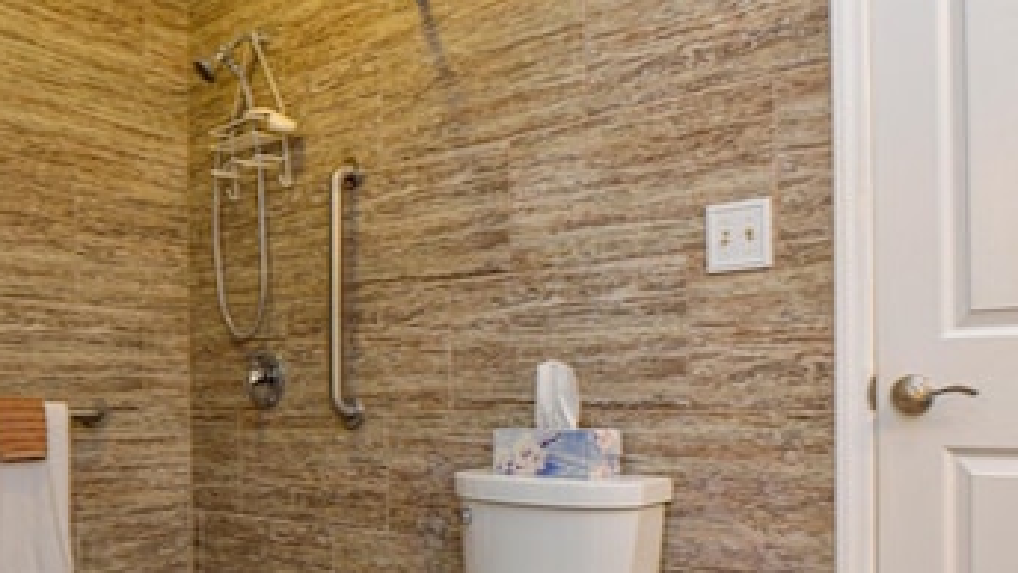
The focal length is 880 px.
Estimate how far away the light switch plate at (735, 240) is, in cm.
154.9
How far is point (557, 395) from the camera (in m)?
1.691
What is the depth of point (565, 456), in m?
1.624
